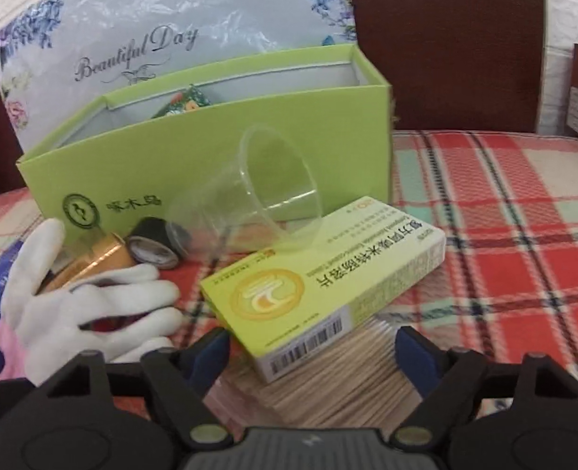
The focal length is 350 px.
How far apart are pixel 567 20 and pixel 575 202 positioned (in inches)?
9.68

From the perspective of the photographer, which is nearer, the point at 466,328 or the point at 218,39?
the point at 466,328

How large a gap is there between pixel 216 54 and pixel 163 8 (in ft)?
0.266

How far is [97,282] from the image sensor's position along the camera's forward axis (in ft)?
0.563

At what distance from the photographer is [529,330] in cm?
14.3

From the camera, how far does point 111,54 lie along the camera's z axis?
0.324 metres

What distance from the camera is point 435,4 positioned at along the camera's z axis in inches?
10.31

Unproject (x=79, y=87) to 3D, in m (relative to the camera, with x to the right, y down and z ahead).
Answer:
(-0.261, -0.183, 0.349)

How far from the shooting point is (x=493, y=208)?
0.712 ft

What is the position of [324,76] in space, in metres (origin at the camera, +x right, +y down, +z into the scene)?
(0.033, -0.155, 0.314)

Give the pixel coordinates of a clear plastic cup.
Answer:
(258,193)

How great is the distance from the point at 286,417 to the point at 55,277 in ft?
0.537

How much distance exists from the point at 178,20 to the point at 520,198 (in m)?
0.356

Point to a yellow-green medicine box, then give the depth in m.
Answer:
(324, 282), 0.158 m

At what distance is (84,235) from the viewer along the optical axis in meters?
0.253

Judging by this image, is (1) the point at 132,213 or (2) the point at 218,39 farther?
(2) the point at 218,39

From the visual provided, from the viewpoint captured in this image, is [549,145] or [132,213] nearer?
[132,213]

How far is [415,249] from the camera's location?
6.53 inches

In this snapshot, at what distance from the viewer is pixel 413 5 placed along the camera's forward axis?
0.267 m
